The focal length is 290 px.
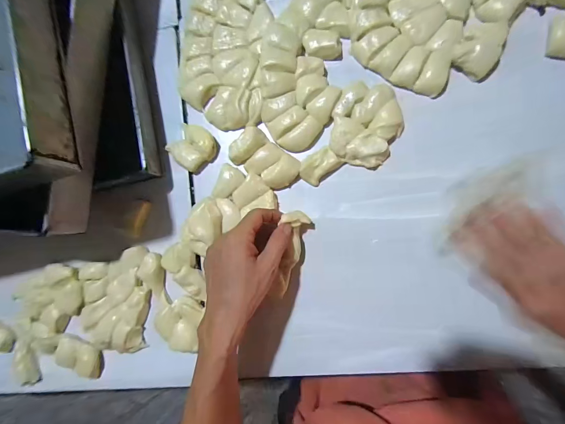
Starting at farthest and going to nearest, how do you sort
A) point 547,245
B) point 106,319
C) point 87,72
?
1. point 106,319
2. point 87,72
3. point 547,245

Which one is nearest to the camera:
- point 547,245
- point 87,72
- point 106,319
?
point 547,245

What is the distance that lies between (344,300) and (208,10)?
1.491 ft

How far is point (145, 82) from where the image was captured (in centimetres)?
40.7

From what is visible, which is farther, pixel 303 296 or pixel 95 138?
pixel 303 296

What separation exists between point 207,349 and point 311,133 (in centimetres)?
27.2

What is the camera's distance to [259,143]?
37.6 centimetres

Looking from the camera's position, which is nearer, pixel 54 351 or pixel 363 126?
pixel 363 126

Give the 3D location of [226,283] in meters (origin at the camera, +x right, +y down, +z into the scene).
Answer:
(-0.056, 0.071, 0.289)

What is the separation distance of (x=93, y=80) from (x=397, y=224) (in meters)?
0.45

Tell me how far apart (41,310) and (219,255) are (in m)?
0.33

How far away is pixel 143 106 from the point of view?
40.2 centimetres

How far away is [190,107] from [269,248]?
23.5cm

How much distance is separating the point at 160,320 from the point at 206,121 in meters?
0.28

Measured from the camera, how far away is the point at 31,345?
1.383 feet

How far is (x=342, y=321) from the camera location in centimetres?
43.9

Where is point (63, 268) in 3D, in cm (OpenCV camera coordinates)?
(-30.8, 8.0, 41.0)

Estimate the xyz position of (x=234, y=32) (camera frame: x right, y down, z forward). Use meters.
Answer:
(-0.064, -0.238, 0.387)

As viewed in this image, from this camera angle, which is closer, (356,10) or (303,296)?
(356,10)

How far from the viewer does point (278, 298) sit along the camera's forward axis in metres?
0.36

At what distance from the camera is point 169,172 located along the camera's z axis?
0.41 metres

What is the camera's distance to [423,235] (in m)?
0.42

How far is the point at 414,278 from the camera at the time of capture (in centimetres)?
42.4
